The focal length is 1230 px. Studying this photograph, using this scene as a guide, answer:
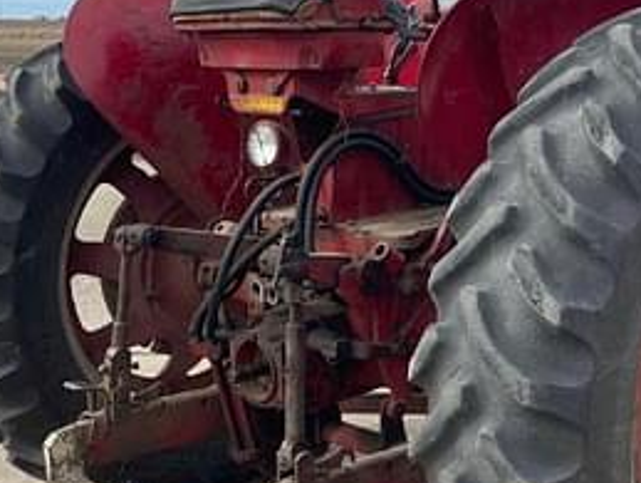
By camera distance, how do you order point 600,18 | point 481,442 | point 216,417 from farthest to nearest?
point 216,417
point 600,18
point 481,442

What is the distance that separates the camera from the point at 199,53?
3158mm

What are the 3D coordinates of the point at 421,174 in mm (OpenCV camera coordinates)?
(246, -162, 2966)

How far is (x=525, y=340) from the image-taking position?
6.28 ft

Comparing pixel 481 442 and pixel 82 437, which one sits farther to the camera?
pixel 82 437

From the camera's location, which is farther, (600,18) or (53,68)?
(53,68)

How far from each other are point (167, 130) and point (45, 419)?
842 millimetres

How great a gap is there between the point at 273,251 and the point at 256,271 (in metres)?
0.14

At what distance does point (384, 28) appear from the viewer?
275cm

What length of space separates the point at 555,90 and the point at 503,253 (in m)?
0.30

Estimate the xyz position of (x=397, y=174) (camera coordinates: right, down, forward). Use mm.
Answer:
(186, -161, 2959)

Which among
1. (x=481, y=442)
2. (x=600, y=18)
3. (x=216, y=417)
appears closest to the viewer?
(x=481, y=442)

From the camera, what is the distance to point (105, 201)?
16.8 feet

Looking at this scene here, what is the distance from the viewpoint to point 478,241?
199 centimetres

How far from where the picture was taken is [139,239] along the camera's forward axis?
3.06 metres

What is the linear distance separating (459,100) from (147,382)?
1051 millimetres

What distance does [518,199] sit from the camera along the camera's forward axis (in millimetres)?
1972

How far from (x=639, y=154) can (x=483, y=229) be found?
29cm

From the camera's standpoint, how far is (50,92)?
337cm

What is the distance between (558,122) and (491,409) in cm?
49

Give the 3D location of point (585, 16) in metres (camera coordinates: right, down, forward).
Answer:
(0.58, -0.50, 2.65)

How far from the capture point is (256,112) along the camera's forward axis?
2.90 m

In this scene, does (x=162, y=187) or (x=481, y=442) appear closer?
(x=481, y=442)
